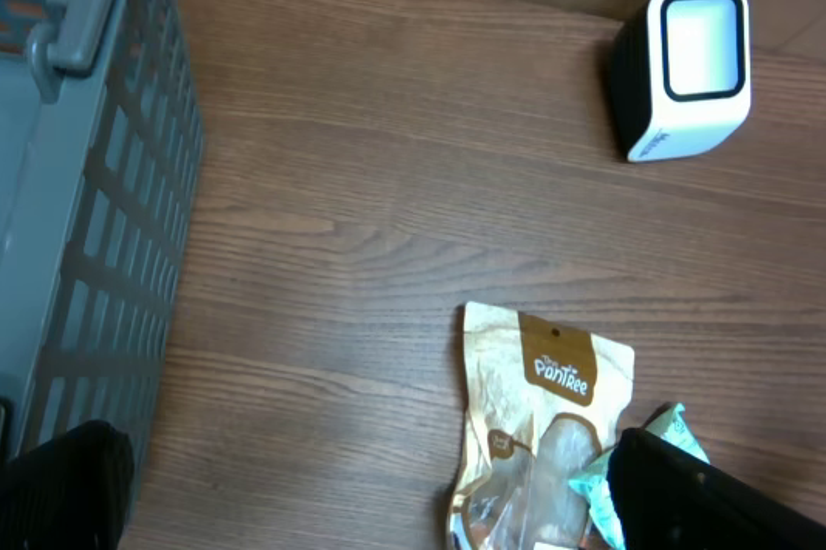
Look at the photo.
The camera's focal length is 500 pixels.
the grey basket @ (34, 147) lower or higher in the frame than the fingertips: higher
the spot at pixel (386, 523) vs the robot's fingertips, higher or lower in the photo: lower
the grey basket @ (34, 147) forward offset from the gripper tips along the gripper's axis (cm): 7.6
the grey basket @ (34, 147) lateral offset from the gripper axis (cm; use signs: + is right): -9.6
